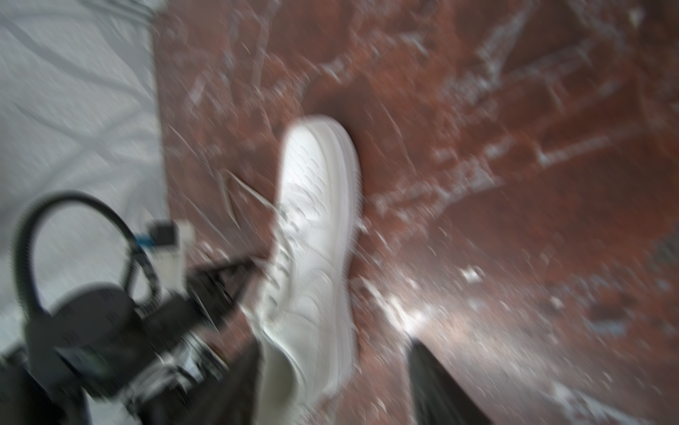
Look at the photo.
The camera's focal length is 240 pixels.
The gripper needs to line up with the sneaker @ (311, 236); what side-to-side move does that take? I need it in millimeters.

15 mm to the left.

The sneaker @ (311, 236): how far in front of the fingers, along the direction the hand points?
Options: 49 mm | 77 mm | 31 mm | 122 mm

122 mm

